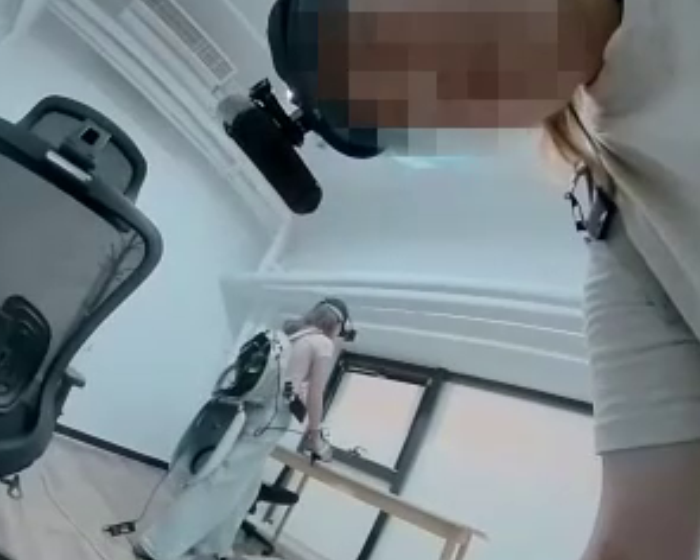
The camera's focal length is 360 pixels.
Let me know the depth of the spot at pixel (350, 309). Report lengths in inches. The spot at pixel (350, 309) sits about 122.5in away.
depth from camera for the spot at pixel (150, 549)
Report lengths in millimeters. About 1032mm.
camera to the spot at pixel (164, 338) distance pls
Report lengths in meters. Its depth is about 2.905m.
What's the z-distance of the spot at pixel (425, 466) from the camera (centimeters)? Close to 242.6cm.
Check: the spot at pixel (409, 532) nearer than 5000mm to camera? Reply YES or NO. YES.
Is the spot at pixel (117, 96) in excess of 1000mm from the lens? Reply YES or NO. YES.
